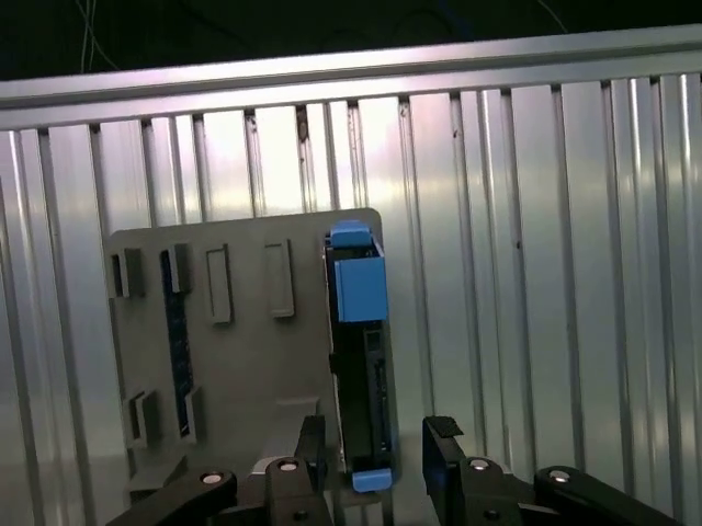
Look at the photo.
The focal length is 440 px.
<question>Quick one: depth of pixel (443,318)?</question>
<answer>Roughly 345 mm from the viewpoint.</answer>
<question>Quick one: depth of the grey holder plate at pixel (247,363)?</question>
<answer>Roughly 334 mm from the viewpoint.</answer>
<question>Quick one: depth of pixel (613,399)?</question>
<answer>Roughly 350 mm from the viewpoint.</answer>
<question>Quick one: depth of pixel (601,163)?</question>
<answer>Roughly 342 mm from the viewpoint.</answer>
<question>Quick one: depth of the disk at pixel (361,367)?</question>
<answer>Roughly 187 mm from the viewpoint.</answer>
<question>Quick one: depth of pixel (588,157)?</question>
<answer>Roughly 342 mm from the viewpoint.</answer>
